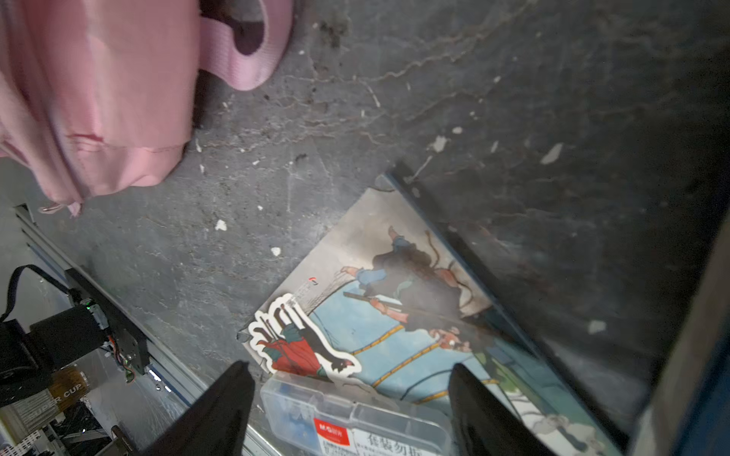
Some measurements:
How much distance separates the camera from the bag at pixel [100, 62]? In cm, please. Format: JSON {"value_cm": 10.0}
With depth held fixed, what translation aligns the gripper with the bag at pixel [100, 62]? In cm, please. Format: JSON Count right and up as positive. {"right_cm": -9.6, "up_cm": 9.7}
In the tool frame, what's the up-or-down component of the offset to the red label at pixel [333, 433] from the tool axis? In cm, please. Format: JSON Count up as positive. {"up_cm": -8.5}
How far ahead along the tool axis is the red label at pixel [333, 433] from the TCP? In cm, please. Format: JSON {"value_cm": 2.4}
